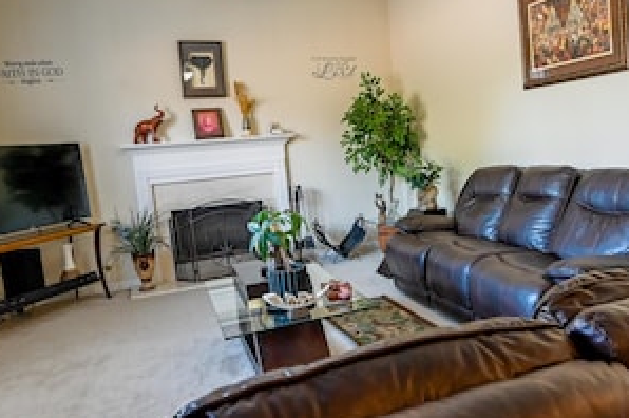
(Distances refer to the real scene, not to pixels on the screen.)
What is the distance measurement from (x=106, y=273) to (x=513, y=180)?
3682 millimetres

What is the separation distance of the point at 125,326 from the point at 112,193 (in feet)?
5.19

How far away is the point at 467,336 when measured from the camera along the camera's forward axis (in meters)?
0.80

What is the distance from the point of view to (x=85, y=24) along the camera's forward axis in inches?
194

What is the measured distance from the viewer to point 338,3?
5.49 m

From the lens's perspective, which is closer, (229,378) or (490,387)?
(490,387)

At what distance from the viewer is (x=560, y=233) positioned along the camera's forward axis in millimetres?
3012

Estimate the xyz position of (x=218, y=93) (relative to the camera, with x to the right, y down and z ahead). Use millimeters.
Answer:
(-879, -1139, 5263)

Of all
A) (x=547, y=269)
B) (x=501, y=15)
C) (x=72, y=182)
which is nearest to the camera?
(x=547, y=269)

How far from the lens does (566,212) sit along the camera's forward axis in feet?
10.0

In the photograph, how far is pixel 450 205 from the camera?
16.5 feet

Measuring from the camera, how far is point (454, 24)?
14.9ft

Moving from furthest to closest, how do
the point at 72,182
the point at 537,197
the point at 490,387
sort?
the point at 72,182
the point at 537,197
the point at 490,387

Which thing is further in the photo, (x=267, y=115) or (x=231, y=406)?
(x=267, y=115)

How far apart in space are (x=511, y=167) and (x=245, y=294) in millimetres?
2127

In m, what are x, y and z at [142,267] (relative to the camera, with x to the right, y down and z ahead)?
(-1.46, 0.50, 4.95)

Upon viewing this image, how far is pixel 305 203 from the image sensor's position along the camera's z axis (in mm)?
5583

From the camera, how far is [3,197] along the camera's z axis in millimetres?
4270

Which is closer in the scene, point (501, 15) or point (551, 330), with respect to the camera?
point (551, 330)

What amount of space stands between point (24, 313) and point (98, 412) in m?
2.20

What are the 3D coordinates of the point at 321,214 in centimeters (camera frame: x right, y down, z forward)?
(14, 4, 565)

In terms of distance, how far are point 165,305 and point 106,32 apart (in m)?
2.50

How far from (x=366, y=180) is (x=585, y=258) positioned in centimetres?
342
